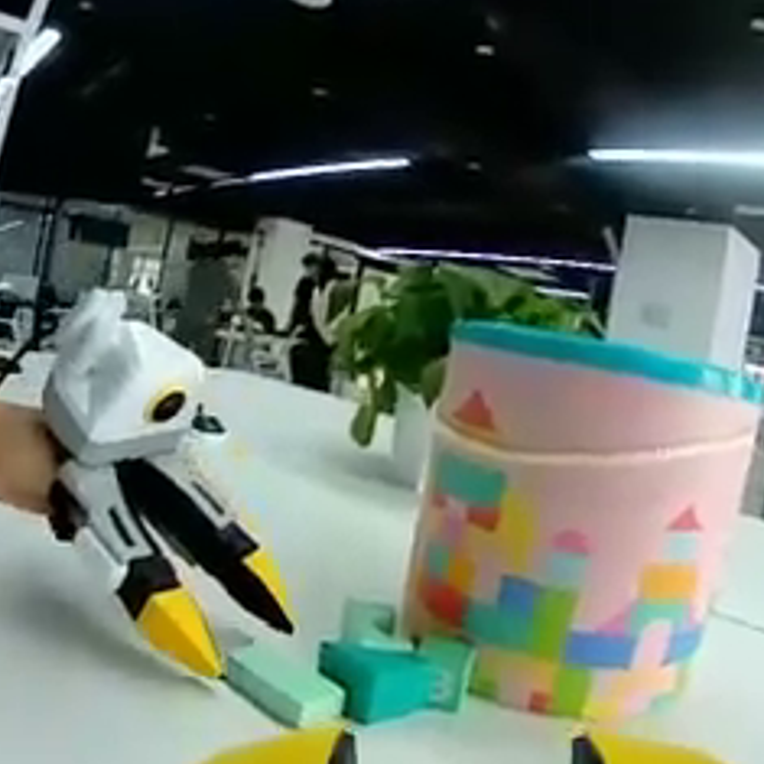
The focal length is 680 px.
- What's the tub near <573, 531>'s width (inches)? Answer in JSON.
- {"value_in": 7.0}
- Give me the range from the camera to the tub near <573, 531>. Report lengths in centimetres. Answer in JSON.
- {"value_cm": 33.9}
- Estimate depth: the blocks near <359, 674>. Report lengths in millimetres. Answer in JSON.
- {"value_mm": 317}
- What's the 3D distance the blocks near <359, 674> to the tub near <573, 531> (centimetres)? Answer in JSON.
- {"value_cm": 12.9}
